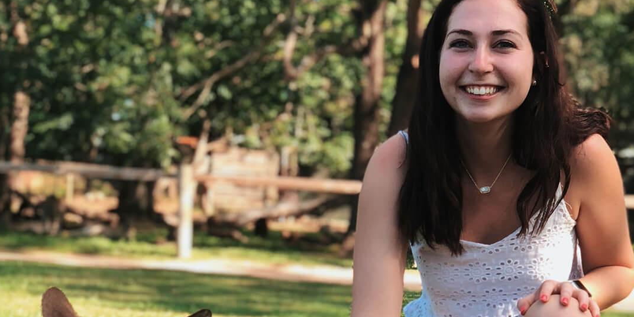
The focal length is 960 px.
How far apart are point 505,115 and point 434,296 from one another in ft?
2.13

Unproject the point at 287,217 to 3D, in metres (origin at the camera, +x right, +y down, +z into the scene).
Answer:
(-0.70, 1.39, 22.65)

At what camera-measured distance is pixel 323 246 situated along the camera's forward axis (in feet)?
63.2

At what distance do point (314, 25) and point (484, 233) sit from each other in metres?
15.5

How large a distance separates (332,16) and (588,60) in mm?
11668

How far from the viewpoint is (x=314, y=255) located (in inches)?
690

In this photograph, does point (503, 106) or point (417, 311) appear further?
point (417, 311)

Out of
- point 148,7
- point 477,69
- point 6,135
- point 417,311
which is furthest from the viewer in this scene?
point 6,135

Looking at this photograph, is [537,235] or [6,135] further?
[6,135]

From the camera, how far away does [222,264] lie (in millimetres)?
14957

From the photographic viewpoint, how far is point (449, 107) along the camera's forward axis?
10.1 feet

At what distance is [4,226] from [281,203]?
5532 millimetres

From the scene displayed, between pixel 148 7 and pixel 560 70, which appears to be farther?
pixel 148 7

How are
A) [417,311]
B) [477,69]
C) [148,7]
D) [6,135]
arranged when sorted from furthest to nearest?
[6,135] → [148,7] → [417,311] → [477,69]

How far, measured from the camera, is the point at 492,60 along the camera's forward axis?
2.85 m

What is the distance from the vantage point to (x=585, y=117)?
3178 millimetres

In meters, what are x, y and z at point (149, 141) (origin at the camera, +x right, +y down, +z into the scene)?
(-2.81, -0.28, 16.29)

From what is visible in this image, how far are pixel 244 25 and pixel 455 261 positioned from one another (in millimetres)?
15339

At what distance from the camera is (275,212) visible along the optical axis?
19592 millimetres

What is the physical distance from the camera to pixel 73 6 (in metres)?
17.0

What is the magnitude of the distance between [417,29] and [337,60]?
542cm

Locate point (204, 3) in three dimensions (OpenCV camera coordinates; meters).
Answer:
(-2.05, -2.82, 17.65)

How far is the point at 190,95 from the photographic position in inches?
714
